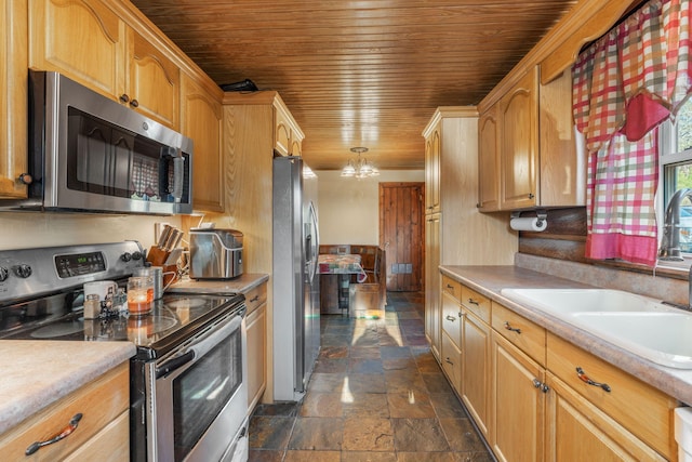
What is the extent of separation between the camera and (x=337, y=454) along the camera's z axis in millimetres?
1757

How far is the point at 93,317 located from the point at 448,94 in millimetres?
2747

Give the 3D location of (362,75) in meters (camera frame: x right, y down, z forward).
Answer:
(0.12, -1.13, 2.41)

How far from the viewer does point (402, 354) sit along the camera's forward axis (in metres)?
3.08

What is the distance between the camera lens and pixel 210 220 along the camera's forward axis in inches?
92.8

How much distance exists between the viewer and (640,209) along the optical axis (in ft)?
4.67

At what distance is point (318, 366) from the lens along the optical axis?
2.83 metres

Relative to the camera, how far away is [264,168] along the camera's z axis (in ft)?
7.43

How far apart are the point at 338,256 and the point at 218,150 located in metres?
2.99

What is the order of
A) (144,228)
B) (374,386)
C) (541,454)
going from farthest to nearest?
(374,386) → (144,228) → (541,454)

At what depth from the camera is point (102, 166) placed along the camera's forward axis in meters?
1.20

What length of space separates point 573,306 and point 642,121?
84 cm

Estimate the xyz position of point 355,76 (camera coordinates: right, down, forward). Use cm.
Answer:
(7, -113, 243)

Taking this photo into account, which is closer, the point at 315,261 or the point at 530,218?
the point at 530,218

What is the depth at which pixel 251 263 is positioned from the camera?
2.29 metres

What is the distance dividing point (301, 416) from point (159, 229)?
1452 millimetres

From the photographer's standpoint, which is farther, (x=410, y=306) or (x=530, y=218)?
(x=410, y=306)

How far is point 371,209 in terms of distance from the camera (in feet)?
19.9

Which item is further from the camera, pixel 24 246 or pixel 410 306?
pixel 410 306

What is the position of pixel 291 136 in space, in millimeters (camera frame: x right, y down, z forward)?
(-478, -823, 2918)

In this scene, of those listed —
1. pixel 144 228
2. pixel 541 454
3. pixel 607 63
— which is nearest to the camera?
pixel 541 454

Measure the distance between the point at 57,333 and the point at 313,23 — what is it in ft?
5.84

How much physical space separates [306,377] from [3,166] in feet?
6.78
